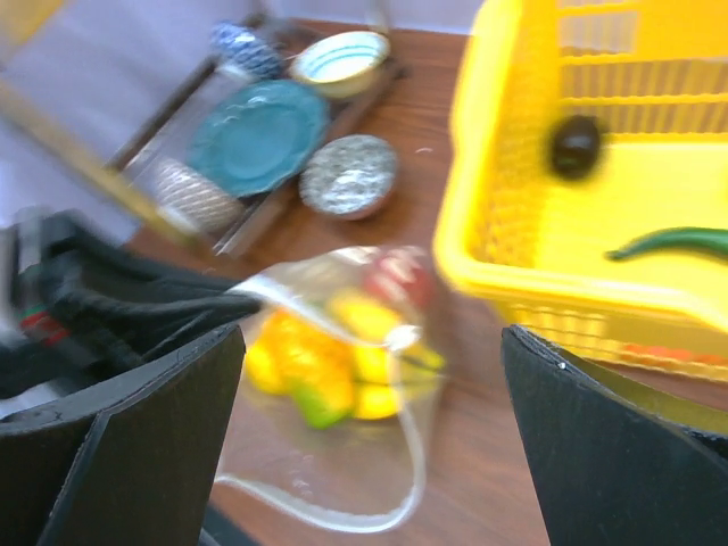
estimated depth of the green vegetable at (671, 241): 42 cm
direct distance the spot at pixel (295, 418)–the green vegetable at (671, 241): 42 cm
camera-to-spot at pixel (8, 187) distance: 57 cm
distance from camera to the spot at pixel (201, 510): 12 cm
the spot at pixel (615, 185) distance from viewpoint: 48 cm
the spot at pixel (613, 284) range from camera: 21 cm
viewer distance to the spot at pixel (610, 139): 49 cm
